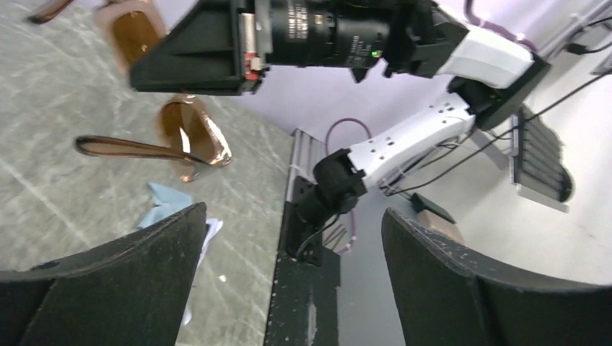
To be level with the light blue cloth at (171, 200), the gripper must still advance 0.16 meters.
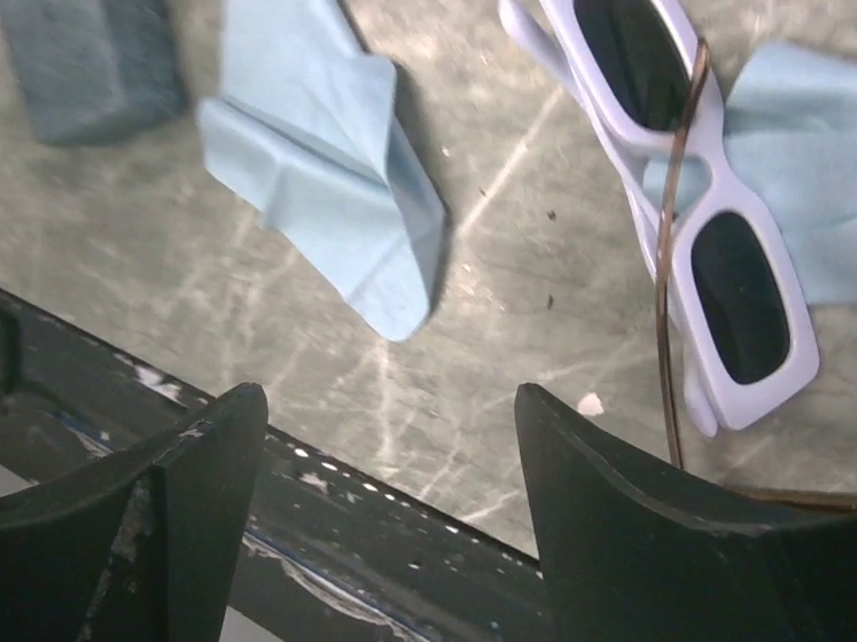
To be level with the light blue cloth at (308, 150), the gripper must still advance 0.13 meters.
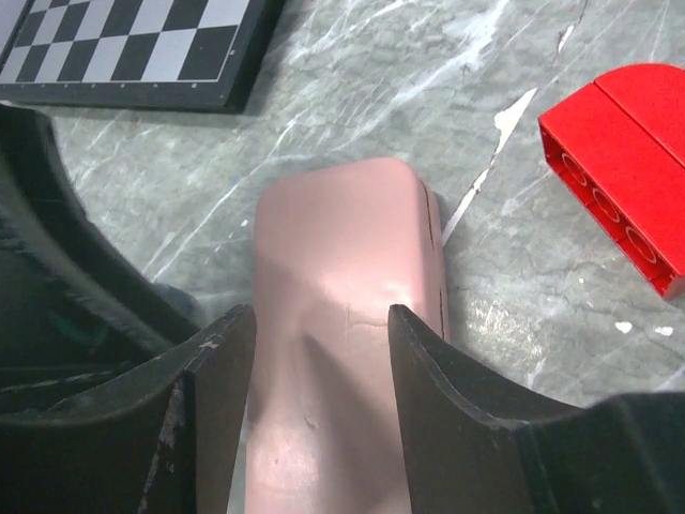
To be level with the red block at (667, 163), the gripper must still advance 0.02 meters.
